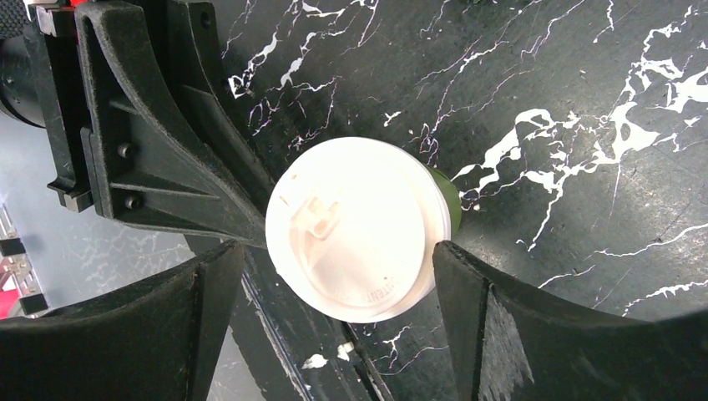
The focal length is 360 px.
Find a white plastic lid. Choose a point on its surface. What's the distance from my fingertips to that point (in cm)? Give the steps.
Where the fingertips would meet: at (335, 247), depth ≈ 14.9 cm
White plastic lid: at (357, 216), depth ≈ 16.2 cm
Forward = object depth − fingertip depth = 16.2 − 14.9 = 1.3 cm
Right of the fingertips ≈ 0.9 cm
Down from the fingertips ≈ -1.2 cm
Straight-line distance = √(forward² + right² + down²) = √(1.3² + 0.9² + (-1.2)²) = 2.0 cm
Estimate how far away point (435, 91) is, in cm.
25.7
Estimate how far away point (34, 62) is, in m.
0.14
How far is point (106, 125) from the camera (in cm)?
15.3
